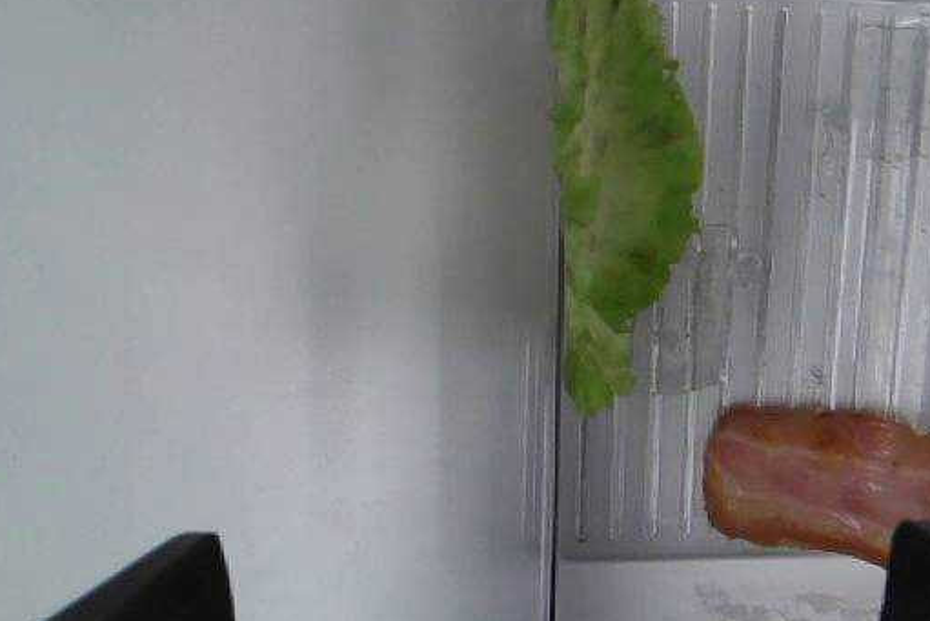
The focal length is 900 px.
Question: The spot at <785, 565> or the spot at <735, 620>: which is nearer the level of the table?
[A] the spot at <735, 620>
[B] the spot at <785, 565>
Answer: [B]

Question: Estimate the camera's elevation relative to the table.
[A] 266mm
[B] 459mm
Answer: [A]

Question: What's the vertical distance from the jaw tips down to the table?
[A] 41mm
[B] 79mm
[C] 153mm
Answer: [C]

